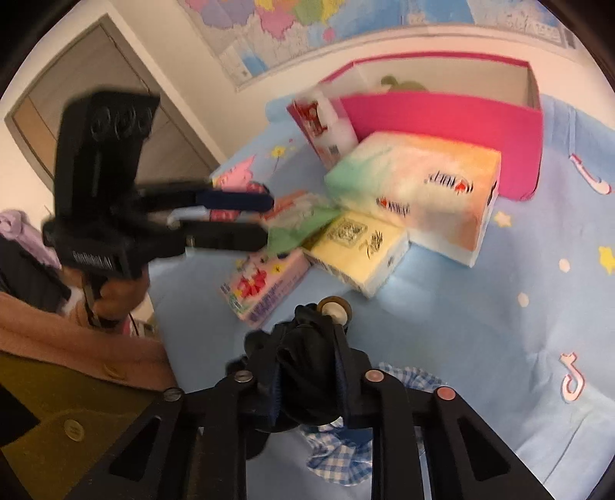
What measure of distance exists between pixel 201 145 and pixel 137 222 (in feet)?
4.95

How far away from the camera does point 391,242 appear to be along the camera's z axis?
0.510 feet

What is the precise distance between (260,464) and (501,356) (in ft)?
0.57

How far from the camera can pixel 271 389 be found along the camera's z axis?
0.239 feet

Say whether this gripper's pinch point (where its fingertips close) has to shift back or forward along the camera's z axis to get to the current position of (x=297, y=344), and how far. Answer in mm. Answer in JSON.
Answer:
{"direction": "back", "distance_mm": 25}

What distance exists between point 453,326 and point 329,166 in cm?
19.1

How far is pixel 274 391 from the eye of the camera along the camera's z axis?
74mm

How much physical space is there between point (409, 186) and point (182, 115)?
1550mm

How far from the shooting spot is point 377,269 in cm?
15.3

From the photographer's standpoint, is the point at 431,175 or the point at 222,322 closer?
the point at 431,175

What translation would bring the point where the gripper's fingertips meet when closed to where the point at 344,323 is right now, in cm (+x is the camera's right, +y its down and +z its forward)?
(2.0, -0.4, 1.3)

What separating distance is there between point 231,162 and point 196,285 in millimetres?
337

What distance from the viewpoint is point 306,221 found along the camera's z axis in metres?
0.19

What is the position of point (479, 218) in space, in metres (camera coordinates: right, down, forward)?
(0.096, -0.030, 0.106)

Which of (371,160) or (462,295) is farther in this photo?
(371,160)

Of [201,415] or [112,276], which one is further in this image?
[112,276]

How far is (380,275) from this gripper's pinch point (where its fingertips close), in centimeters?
6.6

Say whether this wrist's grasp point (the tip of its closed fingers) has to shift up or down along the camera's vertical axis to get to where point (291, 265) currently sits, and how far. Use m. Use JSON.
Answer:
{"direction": "up", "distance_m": 0.040}

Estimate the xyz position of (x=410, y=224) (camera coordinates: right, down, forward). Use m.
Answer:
(0.071, -0.033, 0.154)

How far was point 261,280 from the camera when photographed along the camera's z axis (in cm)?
18.7

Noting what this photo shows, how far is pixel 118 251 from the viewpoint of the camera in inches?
3.06

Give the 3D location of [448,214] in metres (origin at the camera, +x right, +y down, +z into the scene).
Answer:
(0.082, -0.033, 0.119)

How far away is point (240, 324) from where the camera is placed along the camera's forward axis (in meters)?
0.21

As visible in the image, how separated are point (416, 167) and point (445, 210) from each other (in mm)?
42

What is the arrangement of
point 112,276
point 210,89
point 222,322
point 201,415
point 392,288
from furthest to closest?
point 210,89, point 222,322, point 392,288, point 112,276, point 201,415

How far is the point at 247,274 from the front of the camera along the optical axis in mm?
198

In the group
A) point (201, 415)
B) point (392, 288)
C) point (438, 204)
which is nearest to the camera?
point (201, 415)
